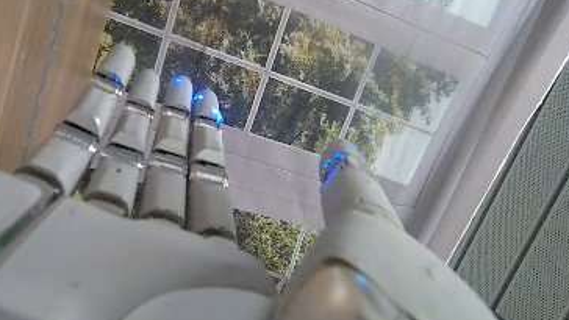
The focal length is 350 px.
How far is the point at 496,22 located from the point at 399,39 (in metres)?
0.200

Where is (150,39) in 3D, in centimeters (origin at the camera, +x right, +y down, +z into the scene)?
(-23.8, -19.8, 57.8)

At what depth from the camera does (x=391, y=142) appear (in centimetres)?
79.2

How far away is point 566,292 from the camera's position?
4.327 feet

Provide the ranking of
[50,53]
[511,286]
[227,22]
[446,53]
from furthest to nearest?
[511,286], [446,53], [227,22], [50,53]

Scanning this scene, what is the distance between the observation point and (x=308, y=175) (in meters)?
0.759

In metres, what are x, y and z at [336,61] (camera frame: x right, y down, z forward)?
(0.095, -0.178, 0.698)

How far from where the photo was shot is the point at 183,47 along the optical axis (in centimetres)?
60.0

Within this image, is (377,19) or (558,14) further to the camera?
(558,14)

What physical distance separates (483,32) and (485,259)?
3.423ft

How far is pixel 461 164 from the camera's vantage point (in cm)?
84.4

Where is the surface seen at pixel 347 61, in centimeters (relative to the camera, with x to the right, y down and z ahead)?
(11.6, -17.9, 70.4)

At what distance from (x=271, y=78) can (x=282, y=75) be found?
22 mm

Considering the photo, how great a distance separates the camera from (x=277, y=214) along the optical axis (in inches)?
30.13

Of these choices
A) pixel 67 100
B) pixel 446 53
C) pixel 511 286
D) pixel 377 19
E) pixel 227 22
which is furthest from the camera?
pixel 511 286

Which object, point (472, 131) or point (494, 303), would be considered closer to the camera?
point (472, 131)

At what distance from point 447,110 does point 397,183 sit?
174mm

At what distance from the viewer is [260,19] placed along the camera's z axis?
627 mm

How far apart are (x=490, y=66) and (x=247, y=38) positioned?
1.660ft

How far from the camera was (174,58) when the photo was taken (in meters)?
0.600

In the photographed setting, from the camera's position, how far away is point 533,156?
1.469 meters

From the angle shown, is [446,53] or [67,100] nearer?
[67,100]

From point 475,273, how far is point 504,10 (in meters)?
1.095
